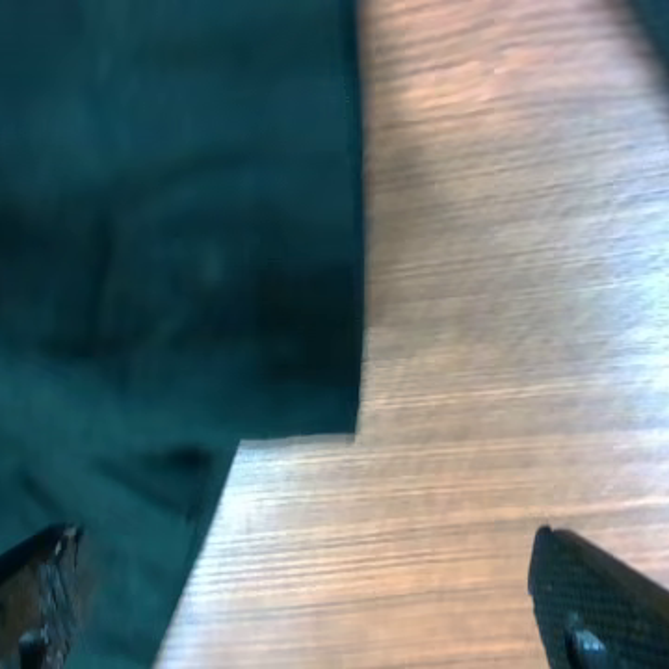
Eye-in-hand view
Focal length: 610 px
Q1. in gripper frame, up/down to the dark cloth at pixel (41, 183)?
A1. 4.4 centimeters up

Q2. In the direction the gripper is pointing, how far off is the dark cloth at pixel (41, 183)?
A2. 7.3 centimeters

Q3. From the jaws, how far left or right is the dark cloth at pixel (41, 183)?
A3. 6.4 centimeters left

